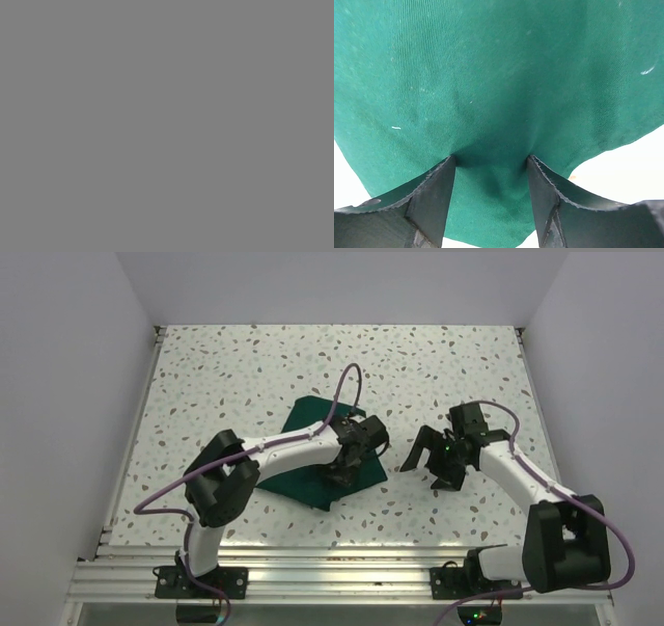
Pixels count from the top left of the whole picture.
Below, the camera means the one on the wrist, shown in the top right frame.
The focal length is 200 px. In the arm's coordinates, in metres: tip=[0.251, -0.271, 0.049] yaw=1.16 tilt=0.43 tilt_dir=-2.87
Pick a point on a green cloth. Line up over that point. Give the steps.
Green cloth: pixel (499, 77)
Going straight down, the gripper lands at: (491, 158)
Offset right in the picture: about 0.008 m
Offset up in the picture: about 0.062 m
Picture right, in the arm's axes = (cos(yaw), sin(yaw)) = (cos(1.16), sin(1.16)) = (0.399, 0.917)
Picture up, in the arm's axes = (-sin(yaw), cos(yaw)) = (-0.917, 0.399)
Move = offset right * picture right + offset up * picture up = 0.008 * (0.399, 0.917) + 0.062 * (-0.917, 0.399) = (-0.054, 0.032) m
Target = tip + move = (0.251, -0.271) + (-0.054, 0.032) = (0.197, -0.239) m
Length of the move = sqrt((-0.054)^2 + 0.032^2) = 0.063 m
Lined up before the move (within 0.02 m)? 0.063 >= 0.02, so no
